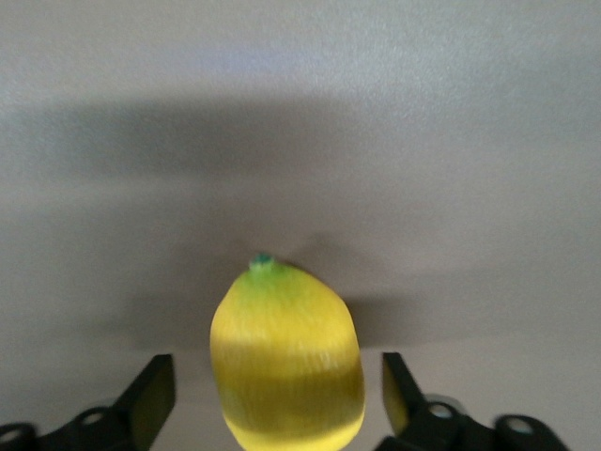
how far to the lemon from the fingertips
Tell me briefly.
Distance from the fingertips to the lemon: 4 cm.

